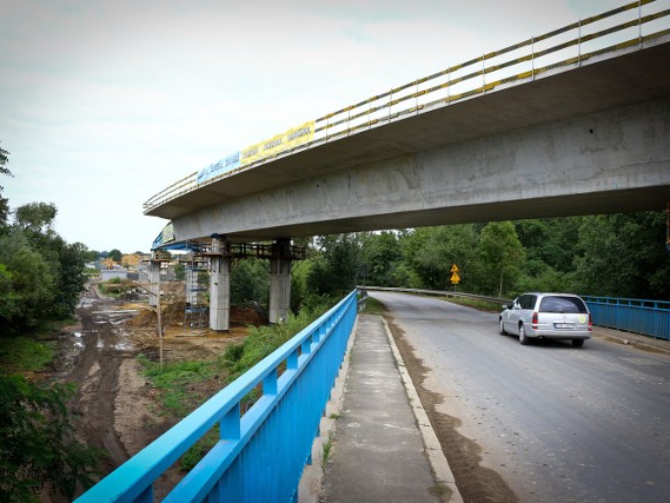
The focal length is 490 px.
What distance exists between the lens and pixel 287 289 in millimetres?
36152

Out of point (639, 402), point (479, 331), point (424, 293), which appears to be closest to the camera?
point (639, 402)

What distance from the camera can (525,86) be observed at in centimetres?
1255

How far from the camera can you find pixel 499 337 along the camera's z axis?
17.1 metres

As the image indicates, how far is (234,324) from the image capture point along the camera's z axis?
39.2 meters

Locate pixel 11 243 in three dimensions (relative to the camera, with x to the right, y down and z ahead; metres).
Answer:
(-21.23, -0.54, 32.32)

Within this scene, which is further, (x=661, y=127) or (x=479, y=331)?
(x=479, y=331)

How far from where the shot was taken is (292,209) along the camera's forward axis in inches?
937

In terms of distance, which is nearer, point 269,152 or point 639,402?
point 639,402

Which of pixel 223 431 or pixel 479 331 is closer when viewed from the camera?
pixel 223 431

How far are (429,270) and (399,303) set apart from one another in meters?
24.8

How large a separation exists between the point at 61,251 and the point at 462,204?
42819mm

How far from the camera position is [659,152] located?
1234 cm

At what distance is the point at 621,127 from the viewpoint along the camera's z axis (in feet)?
42.4

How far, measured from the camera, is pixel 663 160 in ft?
40.3

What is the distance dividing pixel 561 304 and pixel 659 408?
704cm

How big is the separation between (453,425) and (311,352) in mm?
3164

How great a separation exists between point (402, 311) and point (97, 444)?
66.6 ft

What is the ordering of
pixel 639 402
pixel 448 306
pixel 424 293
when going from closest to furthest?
pixel 639 402 < pixel 448 306 < pixel 424 293

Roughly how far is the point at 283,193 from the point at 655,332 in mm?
16630

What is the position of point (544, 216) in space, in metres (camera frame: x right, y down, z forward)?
(8.44, -1.42, 19.87)

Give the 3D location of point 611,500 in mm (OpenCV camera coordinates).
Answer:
(2520, 2262, 4495)

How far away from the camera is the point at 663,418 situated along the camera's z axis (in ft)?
23.5
